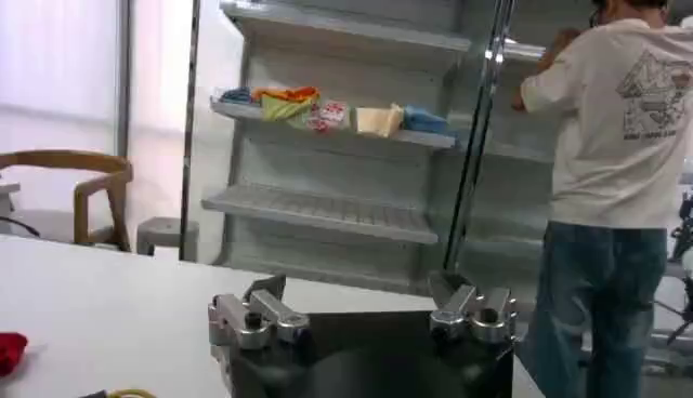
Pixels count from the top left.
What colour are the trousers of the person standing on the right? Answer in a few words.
Dark blue

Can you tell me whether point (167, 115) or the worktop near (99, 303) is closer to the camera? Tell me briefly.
The worktop near (99, 303), it seems.

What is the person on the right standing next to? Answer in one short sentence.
The person is standing next to a set of shelves.

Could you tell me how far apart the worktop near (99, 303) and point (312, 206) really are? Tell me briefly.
Straight line: 102.8cm.

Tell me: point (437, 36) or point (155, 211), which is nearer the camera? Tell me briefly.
Point (437, 36), I think.

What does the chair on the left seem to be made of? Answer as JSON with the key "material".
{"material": "wood"}

